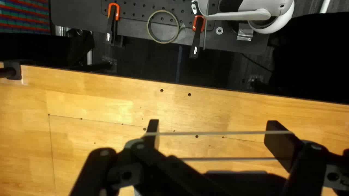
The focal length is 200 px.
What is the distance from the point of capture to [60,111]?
1.994 feet

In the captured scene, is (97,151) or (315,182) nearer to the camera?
(315,182)

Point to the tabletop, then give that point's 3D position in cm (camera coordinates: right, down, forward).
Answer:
[103,104], at (-21.3, 1.4, 59.2)

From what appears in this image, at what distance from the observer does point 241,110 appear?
56.7 centimetres

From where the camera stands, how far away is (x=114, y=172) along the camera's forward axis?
106 mm

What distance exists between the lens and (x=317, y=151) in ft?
0.364

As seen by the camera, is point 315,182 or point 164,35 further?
point 164,35

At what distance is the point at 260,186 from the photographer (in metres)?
0.087

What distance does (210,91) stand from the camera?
1.837ft

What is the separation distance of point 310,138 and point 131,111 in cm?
51.9

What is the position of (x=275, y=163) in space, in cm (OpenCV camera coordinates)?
(29.8, 19.5, 60.2)

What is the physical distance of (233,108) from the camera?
567mm

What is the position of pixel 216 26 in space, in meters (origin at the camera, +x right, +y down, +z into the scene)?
(0.112, -0.198, 0.542)

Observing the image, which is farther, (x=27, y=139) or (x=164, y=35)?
(x=27, y=139)

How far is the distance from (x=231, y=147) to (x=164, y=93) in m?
0.257

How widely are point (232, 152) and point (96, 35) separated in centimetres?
122.4

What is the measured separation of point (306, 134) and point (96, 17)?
0.693m

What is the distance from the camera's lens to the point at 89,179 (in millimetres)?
87
